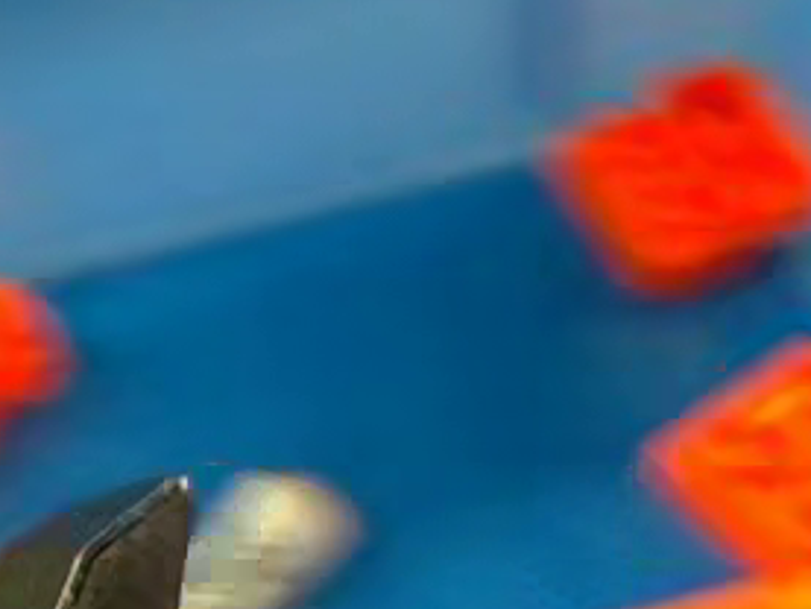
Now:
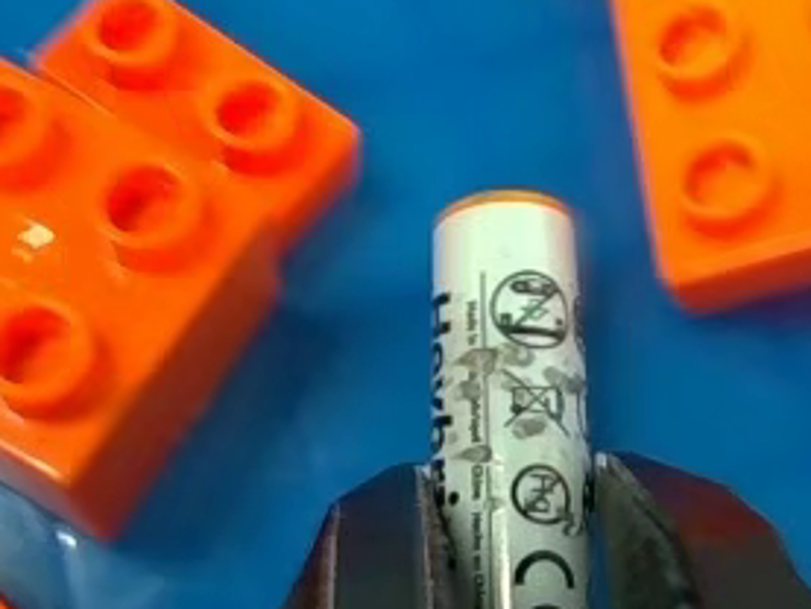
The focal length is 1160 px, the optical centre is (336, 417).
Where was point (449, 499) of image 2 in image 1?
out of view
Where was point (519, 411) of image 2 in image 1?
out of view
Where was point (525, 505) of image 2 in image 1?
out of view
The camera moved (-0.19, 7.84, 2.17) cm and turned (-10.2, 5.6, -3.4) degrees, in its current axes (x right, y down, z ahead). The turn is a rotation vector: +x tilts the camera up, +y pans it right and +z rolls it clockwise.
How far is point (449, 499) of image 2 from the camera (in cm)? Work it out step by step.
In image 1: out of view, so can't triangulate
Depth by eye ≈ 9.9 cm
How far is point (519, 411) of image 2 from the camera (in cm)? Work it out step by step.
In image 1: out of view, so can't triangulate
Depth by eye ≈ 10.1 cm
